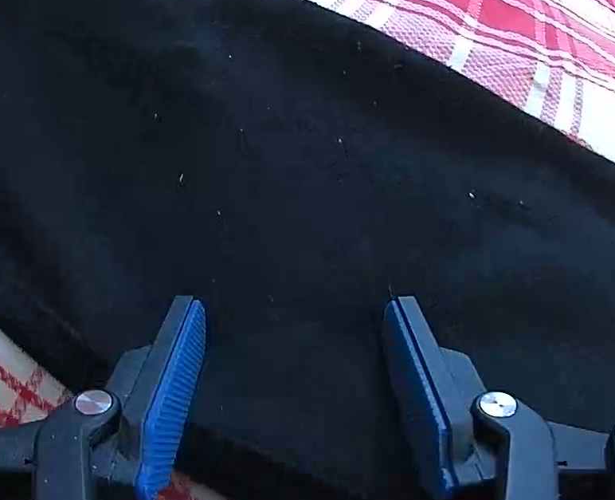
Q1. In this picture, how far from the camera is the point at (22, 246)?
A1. It's 11.9 cm away.

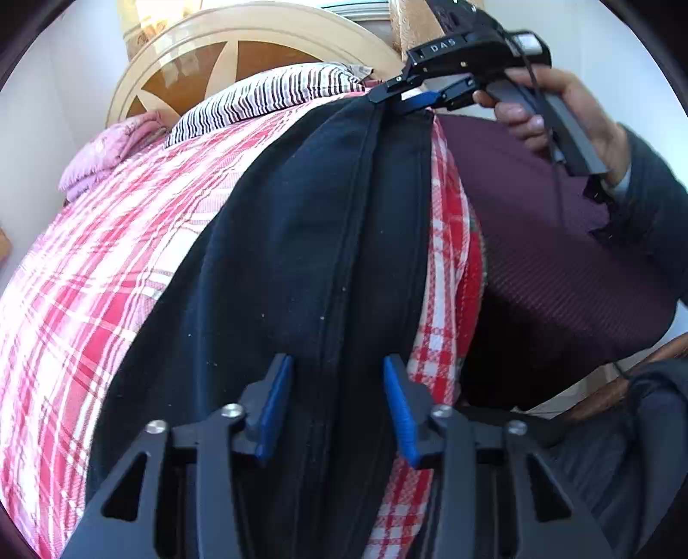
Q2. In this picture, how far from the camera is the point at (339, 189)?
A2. It's 16.1 cm away.

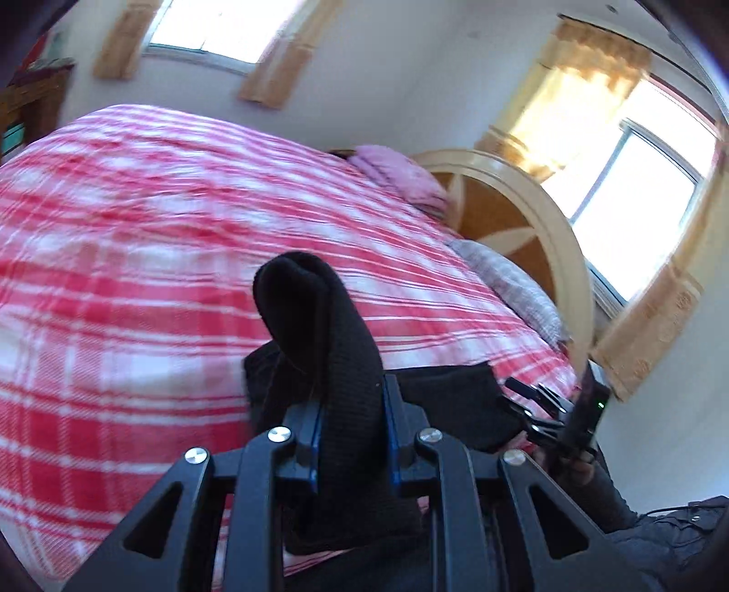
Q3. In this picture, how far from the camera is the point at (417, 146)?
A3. It's 181.4 cm away.

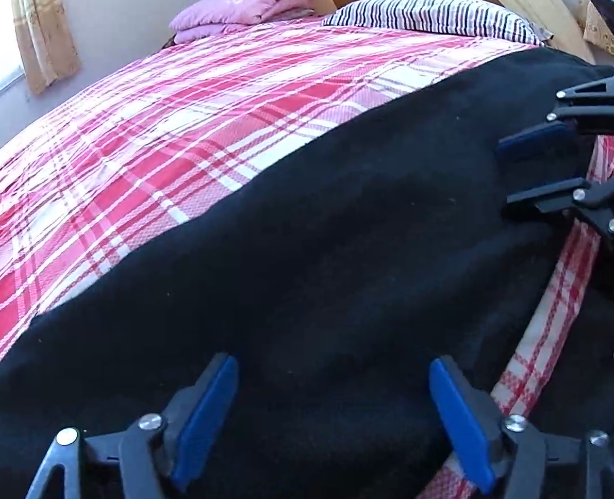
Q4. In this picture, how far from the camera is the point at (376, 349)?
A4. It's 10.8 cm away.

